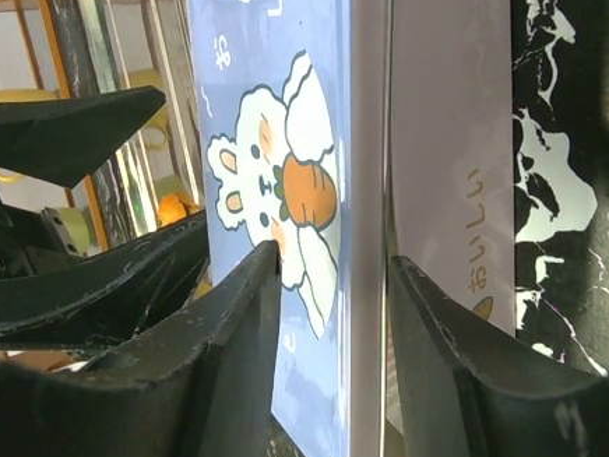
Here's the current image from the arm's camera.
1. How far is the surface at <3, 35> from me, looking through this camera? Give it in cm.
82.2 cm.
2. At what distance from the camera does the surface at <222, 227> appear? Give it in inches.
9.0 in.
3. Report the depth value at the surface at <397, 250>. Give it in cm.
14.8 cm.
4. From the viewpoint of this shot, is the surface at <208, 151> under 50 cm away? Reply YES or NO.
YES.
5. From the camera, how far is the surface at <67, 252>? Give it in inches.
11.3 in.
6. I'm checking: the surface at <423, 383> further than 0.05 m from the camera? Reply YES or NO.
YES.
